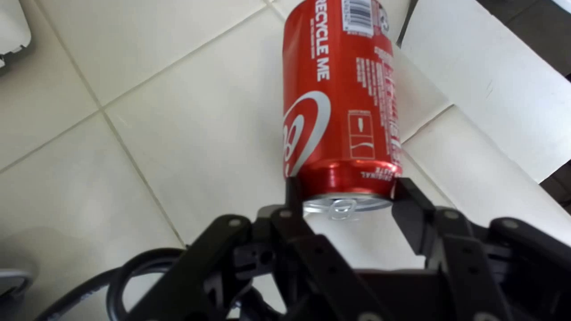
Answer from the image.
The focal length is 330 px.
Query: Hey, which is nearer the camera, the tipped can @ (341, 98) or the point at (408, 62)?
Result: The tipped can @ (341, 98)
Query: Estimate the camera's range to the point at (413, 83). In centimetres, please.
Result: 23.6cm
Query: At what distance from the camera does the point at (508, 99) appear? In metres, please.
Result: 0.338m
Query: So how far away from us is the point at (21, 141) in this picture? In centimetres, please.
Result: 24.8cm
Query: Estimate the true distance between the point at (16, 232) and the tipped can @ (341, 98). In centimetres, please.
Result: 23.7cm
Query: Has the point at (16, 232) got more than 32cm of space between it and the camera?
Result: No
